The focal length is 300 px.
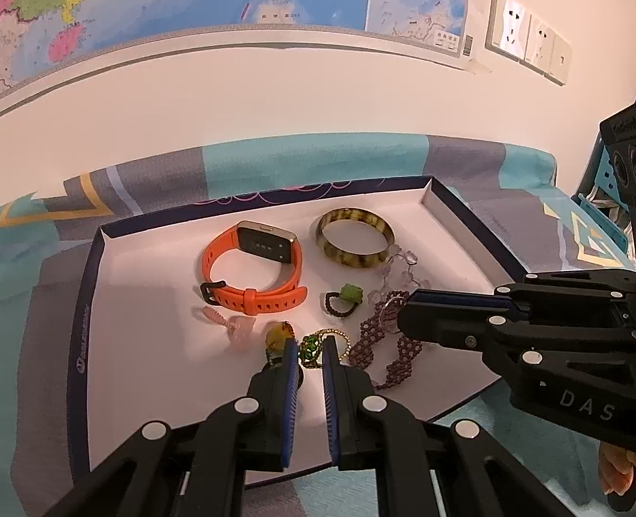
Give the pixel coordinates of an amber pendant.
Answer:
(279, 336)

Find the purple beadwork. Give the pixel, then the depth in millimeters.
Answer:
(376, 345), 168 millimeters

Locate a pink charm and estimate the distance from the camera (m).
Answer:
(231, 324), 0.163 m

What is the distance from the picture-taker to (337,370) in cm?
9.5

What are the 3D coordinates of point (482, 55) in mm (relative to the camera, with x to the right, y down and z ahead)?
(213, -262, 279)

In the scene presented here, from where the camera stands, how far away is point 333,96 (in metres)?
0.271

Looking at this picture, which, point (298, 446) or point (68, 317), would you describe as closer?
point (298, 446)

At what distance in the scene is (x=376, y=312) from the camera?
0.176 meters

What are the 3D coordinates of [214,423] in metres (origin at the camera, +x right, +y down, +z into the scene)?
(-0.027, 0.043, 0.067)

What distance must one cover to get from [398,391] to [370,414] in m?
0.089

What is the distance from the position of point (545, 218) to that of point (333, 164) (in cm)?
28.7

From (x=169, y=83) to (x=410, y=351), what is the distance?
0.911 feet

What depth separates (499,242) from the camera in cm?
21.2

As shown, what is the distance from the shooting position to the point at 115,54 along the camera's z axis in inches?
6.50

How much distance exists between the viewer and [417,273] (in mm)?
217

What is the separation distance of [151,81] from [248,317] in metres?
0.215

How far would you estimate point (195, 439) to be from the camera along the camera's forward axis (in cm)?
6.6

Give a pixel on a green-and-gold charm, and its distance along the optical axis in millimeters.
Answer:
(311, 349), 132 millimeters

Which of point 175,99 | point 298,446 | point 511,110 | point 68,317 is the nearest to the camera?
point 298,446

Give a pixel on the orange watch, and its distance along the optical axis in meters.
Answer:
(256,267), 0.206 meters

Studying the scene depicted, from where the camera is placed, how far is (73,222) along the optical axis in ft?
0.730

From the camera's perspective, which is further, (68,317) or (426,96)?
(426,96)
